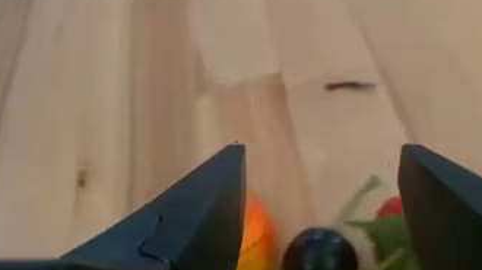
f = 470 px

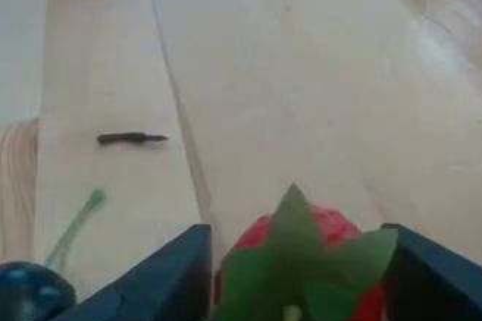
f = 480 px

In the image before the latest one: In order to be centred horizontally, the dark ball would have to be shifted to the left.
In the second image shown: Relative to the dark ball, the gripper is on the right.
